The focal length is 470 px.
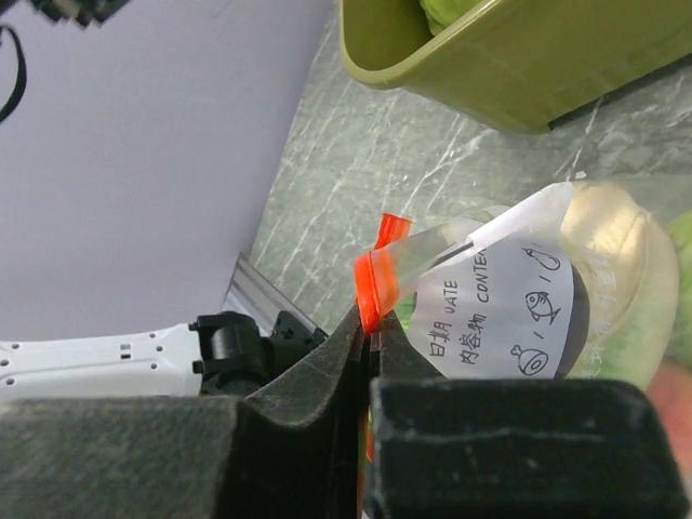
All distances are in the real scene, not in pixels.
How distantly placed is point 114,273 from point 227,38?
0.38m

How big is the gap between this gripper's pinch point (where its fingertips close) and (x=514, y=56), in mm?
209

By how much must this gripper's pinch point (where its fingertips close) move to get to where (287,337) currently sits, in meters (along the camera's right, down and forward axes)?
(-0.086, 0.086, 0.487)

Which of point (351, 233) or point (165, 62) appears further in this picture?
point (165, 62)

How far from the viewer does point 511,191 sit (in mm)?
401

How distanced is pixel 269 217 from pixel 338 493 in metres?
0.72

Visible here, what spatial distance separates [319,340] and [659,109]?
431 mm

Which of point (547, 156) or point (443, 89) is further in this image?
point (547, 156)

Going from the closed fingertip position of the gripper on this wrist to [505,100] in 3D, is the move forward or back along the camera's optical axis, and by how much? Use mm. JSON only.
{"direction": "forward", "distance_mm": 172}

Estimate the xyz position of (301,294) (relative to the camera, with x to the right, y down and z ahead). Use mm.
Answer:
(-60, 48, 650)

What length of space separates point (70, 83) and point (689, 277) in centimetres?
69.2

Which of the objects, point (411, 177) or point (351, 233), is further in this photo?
point (351, 233)

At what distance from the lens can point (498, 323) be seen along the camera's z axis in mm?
157

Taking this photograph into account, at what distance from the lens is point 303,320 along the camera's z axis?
24.83 inches

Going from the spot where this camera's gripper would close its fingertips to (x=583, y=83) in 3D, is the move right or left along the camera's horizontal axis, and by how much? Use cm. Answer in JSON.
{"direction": "right", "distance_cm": 15.5}

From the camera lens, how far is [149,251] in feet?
2.41

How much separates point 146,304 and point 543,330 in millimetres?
709

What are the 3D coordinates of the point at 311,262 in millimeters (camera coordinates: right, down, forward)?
(-45, 3, 644)

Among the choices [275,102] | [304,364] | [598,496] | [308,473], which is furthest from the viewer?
[275,102]

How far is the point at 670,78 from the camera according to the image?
0.31 meters

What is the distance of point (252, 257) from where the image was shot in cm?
79.1

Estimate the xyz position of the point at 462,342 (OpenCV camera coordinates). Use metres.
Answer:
(0.039, 0.028, 0.155)

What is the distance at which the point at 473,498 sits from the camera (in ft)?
0.10

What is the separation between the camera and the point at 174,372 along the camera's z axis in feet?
1.55

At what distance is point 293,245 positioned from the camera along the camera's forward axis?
68.8 cm

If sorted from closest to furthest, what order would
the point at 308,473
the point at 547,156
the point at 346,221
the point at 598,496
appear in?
the point at 598,496, the point at 308,473, the point at 547,156, the point at 346,221

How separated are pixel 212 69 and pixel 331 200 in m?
0.27
